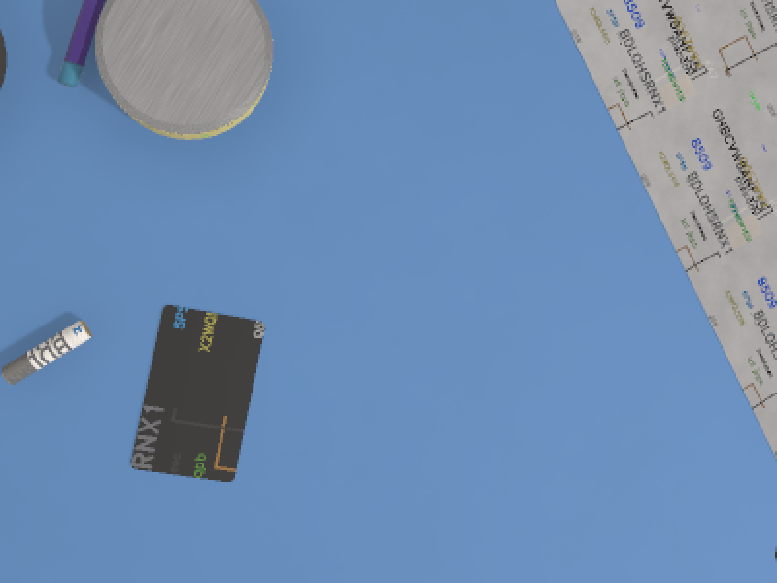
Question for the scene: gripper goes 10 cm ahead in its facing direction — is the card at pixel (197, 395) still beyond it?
Yes
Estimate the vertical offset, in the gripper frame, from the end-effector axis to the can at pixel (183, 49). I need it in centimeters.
3.7 cm up
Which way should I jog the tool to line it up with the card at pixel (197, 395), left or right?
Left
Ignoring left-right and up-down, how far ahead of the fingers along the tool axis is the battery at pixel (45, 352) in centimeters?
28.3 cm
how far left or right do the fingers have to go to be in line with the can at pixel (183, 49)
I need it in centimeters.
8.9 cm left
